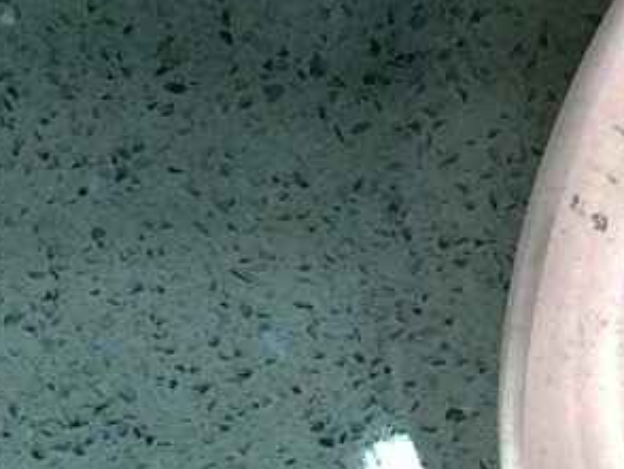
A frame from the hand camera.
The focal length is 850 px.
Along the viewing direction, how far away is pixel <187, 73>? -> Around 129 millimeters.
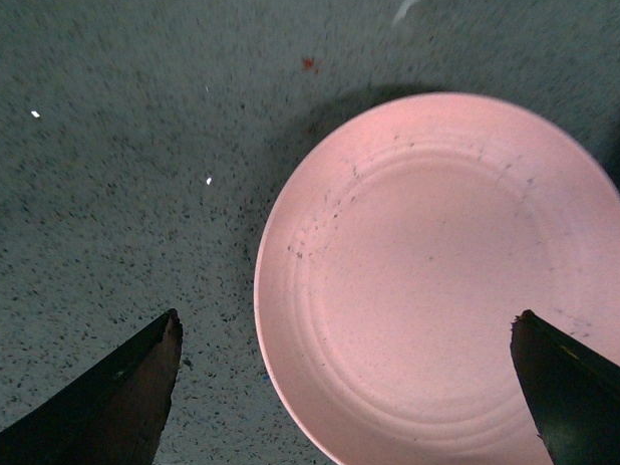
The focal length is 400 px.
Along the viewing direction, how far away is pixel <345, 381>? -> Around 231 millimeters.
